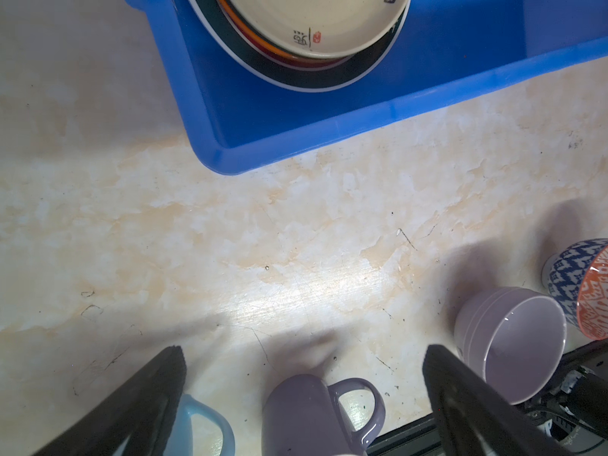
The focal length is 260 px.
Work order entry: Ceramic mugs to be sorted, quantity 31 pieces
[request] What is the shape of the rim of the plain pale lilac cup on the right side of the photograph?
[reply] Round
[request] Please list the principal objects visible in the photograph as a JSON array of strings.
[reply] ["blue bin", "stacked dishes", "purple mug", "light blue mug", "pale lilac cup", "blue and white patterned cup with an orange interior", "black gripper fingers"]
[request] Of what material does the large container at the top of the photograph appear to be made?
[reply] It appears to be made of plastic.
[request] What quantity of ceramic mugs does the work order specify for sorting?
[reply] 31 pieces
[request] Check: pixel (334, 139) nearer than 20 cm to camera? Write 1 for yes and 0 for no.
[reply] 1
